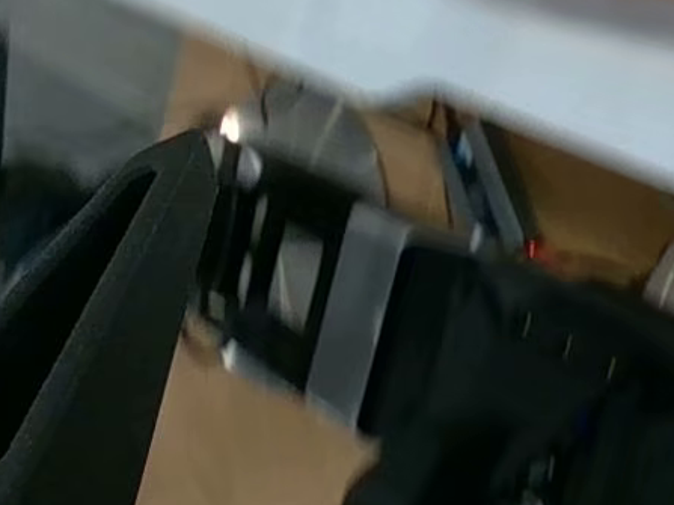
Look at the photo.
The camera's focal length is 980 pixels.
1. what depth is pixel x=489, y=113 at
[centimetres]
57.4 centimetres
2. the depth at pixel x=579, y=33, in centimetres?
52.8 centimetres
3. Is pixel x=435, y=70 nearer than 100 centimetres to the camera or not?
yes
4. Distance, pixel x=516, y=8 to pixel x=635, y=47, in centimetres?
8.8 centimetres
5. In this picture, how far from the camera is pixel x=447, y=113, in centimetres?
61.3 centimetres
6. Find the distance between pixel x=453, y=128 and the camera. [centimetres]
61.2 centimetres
